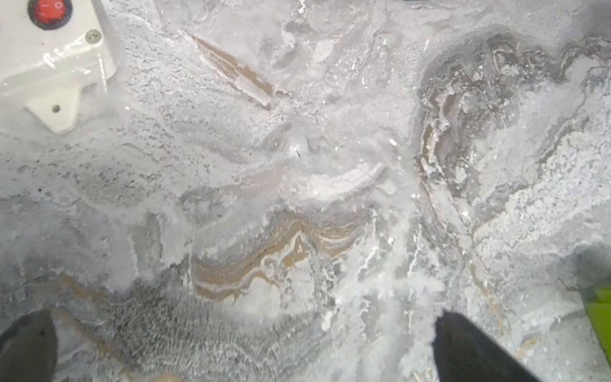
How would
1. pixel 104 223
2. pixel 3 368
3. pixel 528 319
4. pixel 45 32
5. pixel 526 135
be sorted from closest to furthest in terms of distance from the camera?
1. pixel 3 368
2. pixel 45 32
3. pixel 104 223
4. pixel 528 319
5. pixel 526 135

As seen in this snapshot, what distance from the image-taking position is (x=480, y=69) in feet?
0.804

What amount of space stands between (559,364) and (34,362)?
0.219m

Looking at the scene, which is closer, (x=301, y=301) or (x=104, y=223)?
(x=104, y=223)

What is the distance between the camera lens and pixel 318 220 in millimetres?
200

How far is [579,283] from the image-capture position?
23.7cm

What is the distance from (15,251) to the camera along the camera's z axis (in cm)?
15.8

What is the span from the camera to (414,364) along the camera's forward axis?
8.01 inches

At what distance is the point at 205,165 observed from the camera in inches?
7.38

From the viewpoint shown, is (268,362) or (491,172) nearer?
(268,362)

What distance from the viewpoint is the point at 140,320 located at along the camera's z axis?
170 mm

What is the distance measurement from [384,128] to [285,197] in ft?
0.207

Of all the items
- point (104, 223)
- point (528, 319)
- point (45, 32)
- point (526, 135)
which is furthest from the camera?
point (526, 135)

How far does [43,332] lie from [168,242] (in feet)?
0.283

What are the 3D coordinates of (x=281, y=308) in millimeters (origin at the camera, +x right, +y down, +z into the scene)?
(-12, 44, 189)

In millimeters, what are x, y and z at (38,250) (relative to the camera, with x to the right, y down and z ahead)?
(-107, 22, 161)

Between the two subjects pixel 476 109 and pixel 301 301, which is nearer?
pixel 301 301

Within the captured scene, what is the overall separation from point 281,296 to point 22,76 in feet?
0.434

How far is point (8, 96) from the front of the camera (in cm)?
14.5

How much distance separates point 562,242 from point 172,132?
7.82 inches

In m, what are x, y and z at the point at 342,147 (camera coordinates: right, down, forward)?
(0.016, -0.021, 0.210)

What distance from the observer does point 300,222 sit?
19.7cm

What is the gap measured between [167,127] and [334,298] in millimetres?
102
